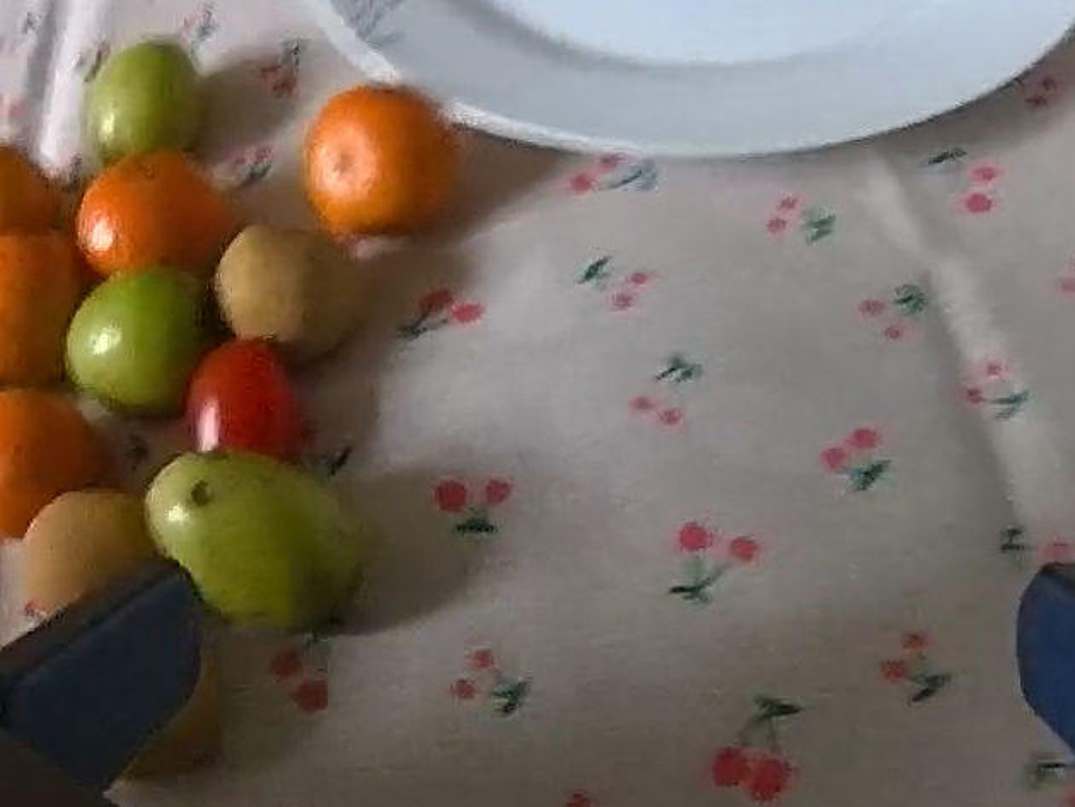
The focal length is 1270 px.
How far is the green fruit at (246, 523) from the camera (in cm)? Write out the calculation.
Actual size ≈ 3.8 cm
Endpoints: (183, 453), (333, 619)
Size in the image = √((333 - 183)² + (619 - 453)²) = 224 px
Distance = focal length × actual size / size in the image = 1270 × 3.8 / 224 = 21.5 cm
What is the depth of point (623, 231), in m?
0.261
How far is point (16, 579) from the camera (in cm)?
22.6
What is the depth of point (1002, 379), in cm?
22.8
